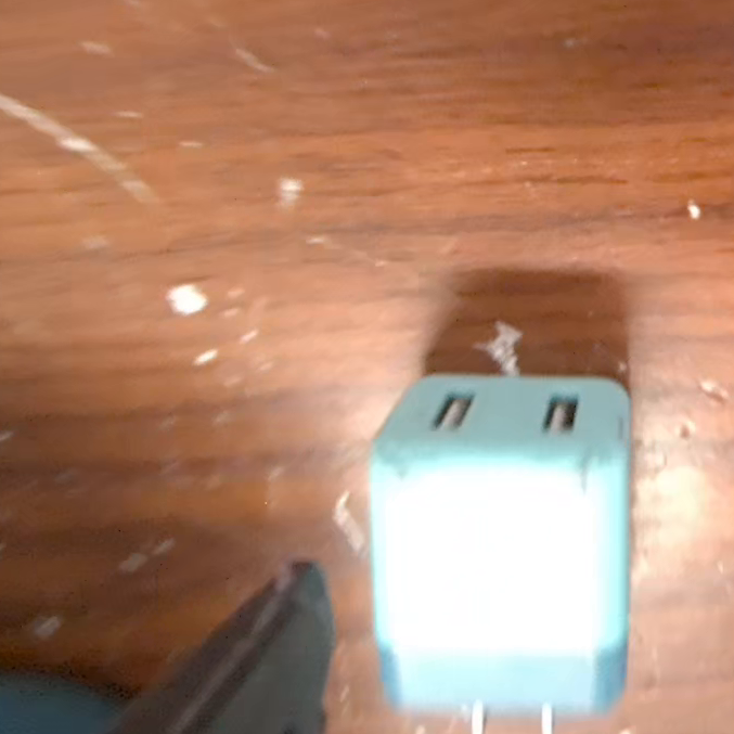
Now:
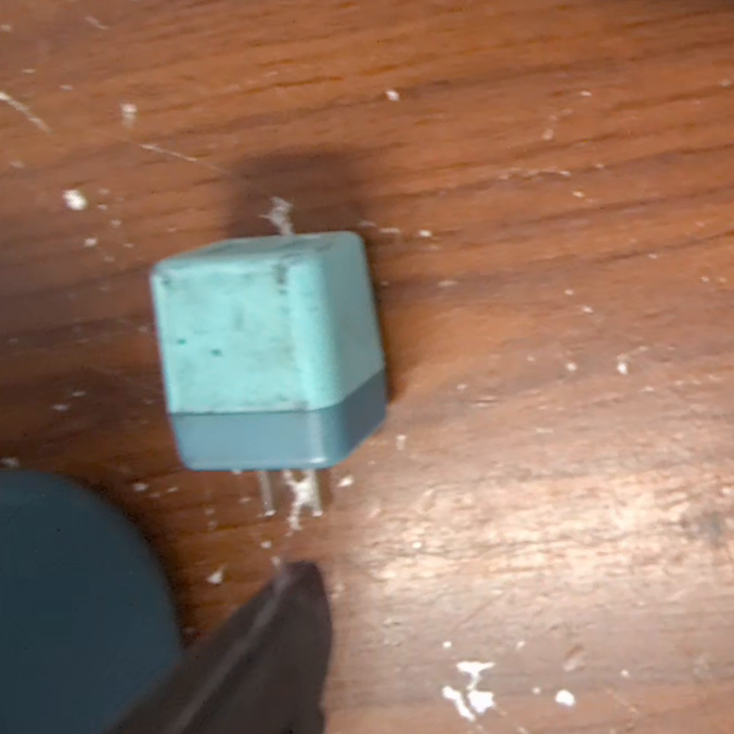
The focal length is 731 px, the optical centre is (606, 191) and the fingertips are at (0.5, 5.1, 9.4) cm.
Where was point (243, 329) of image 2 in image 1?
[514, 542]
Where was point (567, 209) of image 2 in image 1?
out of view
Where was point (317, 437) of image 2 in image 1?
[590, 681]
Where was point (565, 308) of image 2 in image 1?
out of view
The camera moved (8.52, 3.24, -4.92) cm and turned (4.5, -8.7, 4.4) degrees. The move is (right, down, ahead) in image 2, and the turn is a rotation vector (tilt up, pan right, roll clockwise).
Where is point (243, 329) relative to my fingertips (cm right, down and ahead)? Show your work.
In image 1: (514, 542)
Lens distortion: small
With the camera's turn undone = (514, 542) rotated by (-4.5, 8.7, -4.4) degrees = (654, 616)
Shift in x = 654 − 243 = 411 px
Pixels from centre = 654 − 606 = 48 px
Depth = (focal length × move right − pixels from centre × move ahead) ÷ shift = (731 × 8.52 − 48 × (-4.92)) ÷ 411 = (6228.12 − (-236.16)) ÷ 411 = 6464.28 ÷ 411 = 15.7 cm
Right of the camera ≈ -7.9 cm
Down from the camera ≈ 2.8 cm
Offset = (right, down, depth) − fingertips = (-7.9, 2.8, 15.7) − (0.5, 5.1, 9.4) = (-8.4, -2.3, 6.3) cm
Is that point where the fingertips would close? no
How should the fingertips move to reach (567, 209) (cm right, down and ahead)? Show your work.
In image 1: out of view, so can't triangulate
Depth by eye ≈ 17.0 cm
Right of the camera = (x − centre x) × depth ÷ focal length = (567 − 606) × 17.0 ÷ 731 = -0.9 cm
Down from the camera = (y − centre y) × depth ÷ focal length = (209 − 191) × 17.0 ÷ 731 = 0.4 cm
Offset = (right, down, depth) − fingertips = (-0.9, 0.4, 17.0) − (0.5, 5.1, 9.4) = (-1.4, -4.7, 7.6) cm
Is that point where the fingertips would close? no
